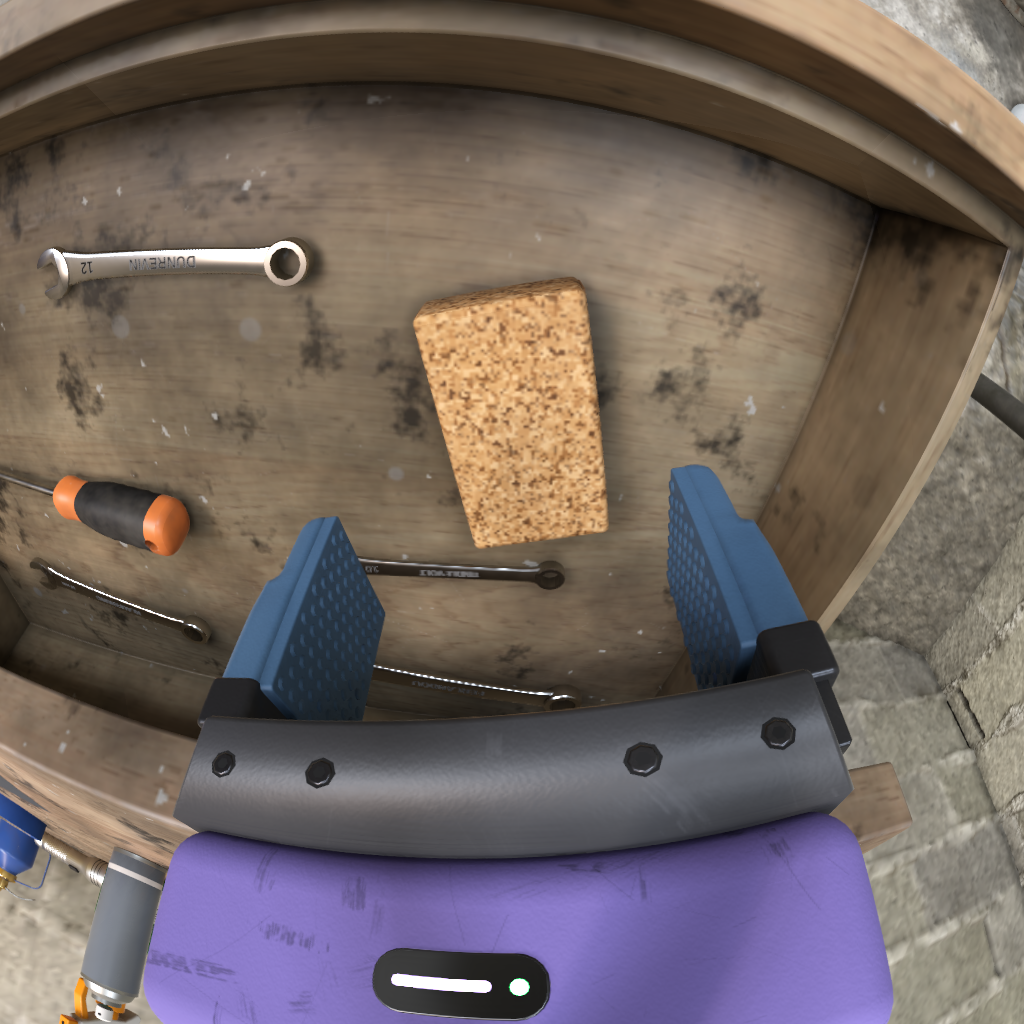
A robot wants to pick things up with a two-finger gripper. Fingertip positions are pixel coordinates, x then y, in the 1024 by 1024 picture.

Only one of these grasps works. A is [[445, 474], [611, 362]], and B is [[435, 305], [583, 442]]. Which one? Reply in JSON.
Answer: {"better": "A", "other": "too_narrow"}

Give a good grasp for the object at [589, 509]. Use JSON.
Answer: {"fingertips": [[426, 426], [618, 397]]}

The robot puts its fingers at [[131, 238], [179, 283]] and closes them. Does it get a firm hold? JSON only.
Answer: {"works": false, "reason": "slips"}

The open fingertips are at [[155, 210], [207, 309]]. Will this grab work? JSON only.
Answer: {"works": false, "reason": "slips"}

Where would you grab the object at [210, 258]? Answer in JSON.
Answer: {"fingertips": [[152, 223], [158, 297]]}

